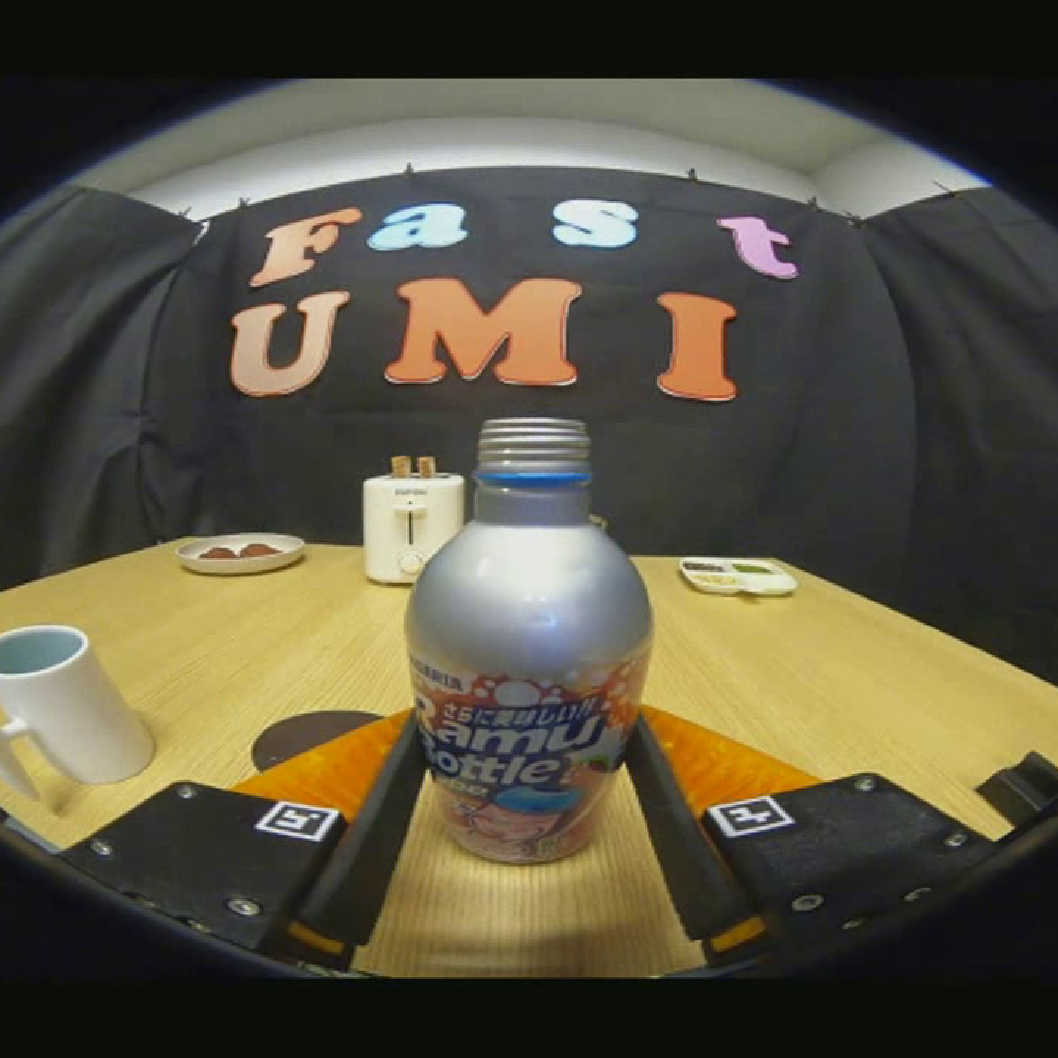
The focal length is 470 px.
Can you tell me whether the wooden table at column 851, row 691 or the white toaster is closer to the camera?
the wooden table

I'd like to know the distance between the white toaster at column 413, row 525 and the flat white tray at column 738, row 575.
~463 millimeters

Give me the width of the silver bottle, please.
~63 millimeters

